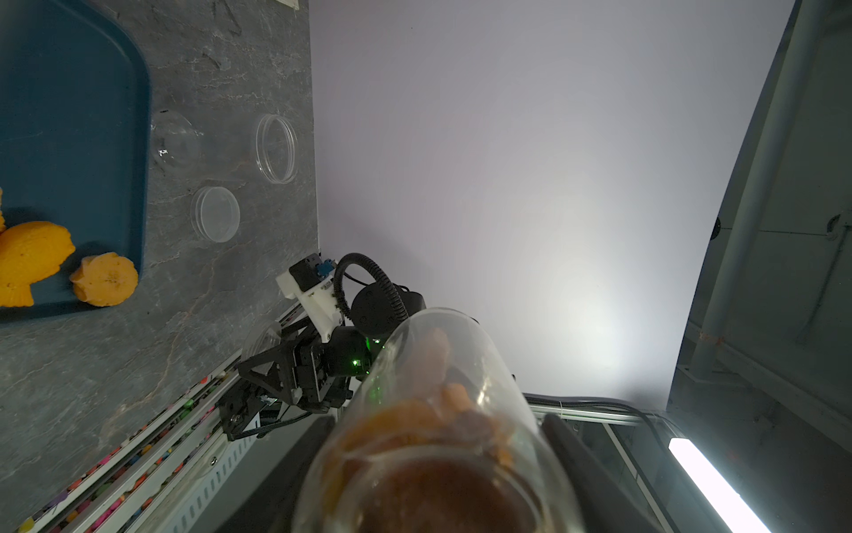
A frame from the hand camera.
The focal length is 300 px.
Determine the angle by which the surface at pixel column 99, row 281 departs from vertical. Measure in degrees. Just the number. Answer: 86
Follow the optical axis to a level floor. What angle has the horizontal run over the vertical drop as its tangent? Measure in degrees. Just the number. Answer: 86
